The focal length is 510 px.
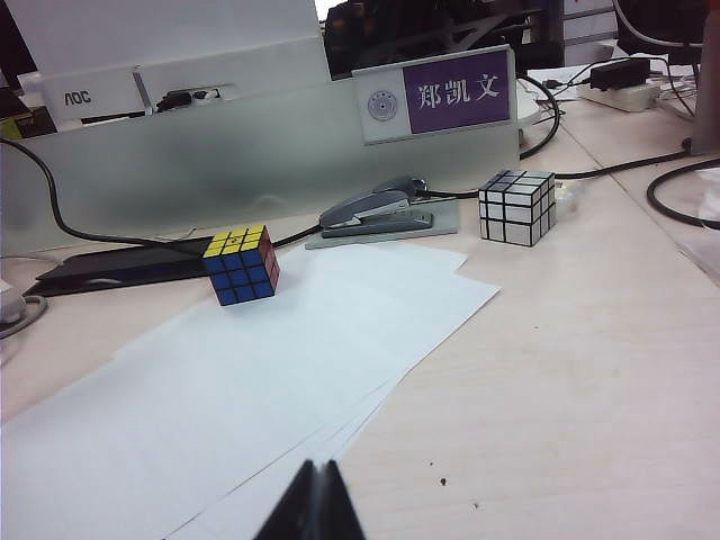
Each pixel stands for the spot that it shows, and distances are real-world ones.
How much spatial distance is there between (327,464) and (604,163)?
1.747ft

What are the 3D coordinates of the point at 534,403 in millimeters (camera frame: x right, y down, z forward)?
(110, 88, 337)

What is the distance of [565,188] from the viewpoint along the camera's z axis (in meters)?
0.556

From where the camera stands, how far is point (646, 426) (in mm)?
305

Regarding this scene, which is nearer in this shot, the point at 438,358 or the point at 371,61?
the point at 438,358

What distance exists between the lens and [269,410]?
0.379 meters

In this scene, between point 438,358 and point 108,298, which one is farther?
point 108,298

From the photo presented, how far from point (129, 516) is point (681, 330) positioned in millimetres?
393

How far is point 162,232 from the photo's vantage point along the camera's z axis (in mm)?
741

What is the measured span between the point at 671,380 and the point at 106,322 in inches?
20.32

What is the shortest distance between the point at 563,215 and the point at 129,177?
0.559m

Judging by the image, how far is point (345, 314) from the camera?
468 mm

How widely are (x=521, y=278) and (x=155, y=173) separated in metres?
0.504

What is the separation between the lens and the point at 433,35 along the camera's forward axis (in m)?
0.783

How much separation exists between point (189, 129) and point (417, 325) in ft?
1.381

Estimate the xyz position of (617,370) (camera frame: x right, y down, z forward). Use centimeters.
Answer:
(16.9, 6.9, 34.8)

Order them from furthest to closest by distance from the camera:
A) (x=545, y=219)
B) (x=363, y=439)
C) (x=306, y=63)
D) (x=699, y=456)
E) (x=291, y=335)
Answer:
1. (x=306, y=63)
2. (x=545, y=219)
3. (x=291, y=335)
4. (x=363, y=439)
5. (x=699, y=456)

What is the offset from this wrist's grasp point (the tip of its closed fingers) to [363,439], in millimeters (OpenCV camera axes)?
(7, 76, 242)

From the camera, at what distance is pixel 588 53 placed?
10.392 ft

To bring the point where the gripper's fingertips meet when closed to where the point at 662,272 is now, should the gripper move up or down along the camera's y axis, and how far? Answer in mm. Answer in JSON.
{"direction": "up", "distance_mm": 33}

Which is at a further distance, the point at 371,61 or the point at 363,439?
the point at 371,61

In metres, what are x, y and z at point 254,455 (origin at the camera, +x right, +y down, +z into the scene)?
(-0.075, 0.125, 0.344)

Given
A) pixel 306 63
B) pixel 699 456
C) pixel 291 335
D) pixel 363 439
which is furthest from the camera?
pixel 306 63

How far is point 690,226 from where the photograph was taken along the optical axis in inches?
19.16

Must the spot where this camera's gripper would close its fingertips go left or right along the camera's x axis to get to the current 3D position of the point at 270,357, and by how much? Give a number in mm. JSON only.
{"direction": "left", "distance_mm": 72}

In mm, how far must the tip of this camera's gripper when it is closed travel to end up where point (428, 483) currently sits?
227

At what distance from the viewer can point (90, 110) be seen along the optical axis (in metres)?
0.876
